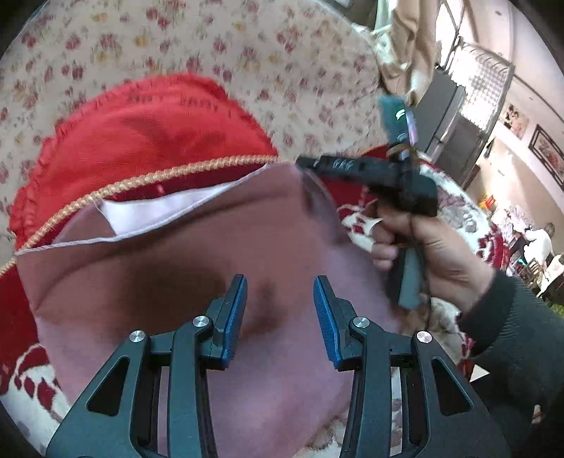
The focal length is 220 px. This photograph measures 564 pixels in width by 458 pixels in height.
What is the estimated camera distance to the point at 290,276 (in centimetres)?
23.1

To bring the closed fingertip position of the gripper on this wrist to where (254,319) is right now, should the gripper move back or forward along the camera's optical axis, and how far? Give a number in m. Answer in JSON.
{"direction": "forward", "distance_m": 0.061}

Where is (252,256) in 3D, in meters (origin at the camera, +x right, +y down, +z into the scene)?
(-0.025, 0.025, 0.204)

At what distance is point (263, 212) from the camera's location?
0.737 ft

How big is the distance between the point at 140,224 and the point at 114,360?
0.409ft

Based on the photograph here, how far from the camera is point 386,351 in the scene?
60 mm

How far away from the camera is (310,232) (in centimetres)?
27.0

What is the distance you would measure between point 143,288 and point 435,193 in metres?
0.253

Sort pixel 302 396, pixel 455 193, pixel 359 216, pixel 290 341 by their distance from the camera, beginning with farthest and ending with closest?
pixel 455 193 > pixel 359 216 > pixel 290 341 > pixel 302 396

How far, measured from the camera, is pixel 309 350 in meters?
0.191

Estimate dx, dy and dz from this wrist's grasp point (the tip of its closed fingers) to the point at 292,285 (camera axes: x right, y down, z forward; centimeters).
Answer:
(1.5, 2.5, 9.8)

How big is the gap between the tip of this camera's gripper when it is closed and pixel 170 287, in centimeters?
9.1

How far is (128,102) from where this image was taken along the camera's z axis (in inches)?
6.47

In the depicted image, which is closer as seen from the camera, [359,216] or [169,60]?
[169,60]

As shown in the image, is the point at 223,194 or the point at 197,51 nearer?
the point at 223,194

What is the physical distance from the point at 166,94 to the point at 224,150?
103mm

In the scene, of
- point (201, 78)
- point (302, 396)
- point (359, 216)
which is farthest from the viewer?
point (359, 216)

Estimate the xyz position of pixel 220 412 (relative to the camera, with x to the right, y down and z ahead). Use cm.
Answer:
(-4.6, 14.2, 12.1)

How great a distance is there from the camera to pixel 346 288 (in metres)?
0.257

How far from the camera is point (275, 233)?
0.229 metres

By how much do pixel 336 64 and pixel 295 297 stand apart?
551mm

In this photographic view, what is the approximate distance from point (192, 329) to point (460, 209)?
658 millimetres

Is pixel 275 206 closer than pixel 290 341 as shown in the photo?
No

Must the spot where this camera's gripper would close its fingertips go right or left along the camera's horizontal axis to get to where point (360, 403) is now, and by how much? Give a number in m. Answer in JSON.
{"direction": "right", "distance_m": 0.023}

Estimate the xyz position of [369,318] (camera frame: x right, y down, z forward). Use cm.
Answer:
(10.9, 10.6, 23.2)

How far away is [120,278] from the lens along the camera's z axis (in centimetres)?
13.3

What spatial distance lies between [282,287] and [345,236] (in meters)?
0.137
